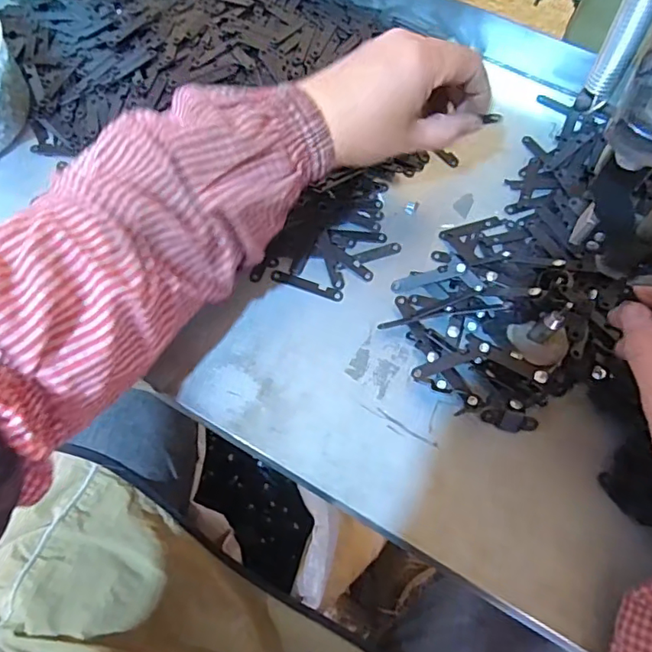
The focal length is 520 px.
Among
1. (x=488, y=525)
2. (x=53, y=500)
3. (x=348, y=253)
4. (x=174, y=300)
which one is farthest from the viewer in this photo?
(x=53, y=500)

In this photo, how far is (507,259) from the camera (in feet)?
1.229

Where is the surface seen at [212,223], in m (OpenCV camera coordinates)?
(-0.059, -0.054, 0.271)

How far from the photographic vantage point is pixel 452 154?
1.384 feet

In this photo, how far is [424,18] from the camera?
0.477 metres

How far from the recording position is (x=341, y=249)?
0.380 meters

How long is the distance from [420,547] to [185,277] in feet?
0.665

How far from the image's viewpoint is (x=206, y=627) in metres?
0.475

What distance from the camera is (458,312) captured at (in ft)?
1.146

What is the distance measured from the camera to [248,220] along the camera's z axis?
0.282 metres

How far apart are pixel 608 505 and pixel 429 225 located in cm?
21.9

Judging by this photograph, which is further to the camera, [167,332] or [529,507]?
[529,507]

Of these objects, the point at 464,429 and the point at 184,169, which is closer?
the point at 184,169

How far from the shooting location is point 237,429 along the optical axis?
32.6 cm

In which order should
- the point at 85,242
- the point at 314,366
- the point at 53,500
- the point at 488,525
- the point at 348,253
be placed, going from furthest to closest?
the point at 53,500
the point at 348,253
the point at 314,366
the point at 488,525
the point at 85,242

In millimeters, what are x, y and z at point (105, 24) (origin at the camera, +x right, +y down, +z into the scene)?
(-194, -266, 449)

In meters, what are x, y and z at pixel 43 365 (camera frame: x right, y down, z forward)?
(-0.132, 0.018, 0.240)

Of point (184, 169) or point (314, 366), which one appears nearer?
point (184, 169)

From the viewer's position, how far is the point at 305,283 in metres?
0.370

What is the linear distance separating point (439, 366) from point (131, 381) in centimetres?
19.1

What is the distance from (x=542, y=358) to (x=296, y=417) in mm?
163

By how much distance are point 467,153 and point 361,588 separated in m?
0.866

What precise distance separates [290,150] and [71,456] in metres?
0.351
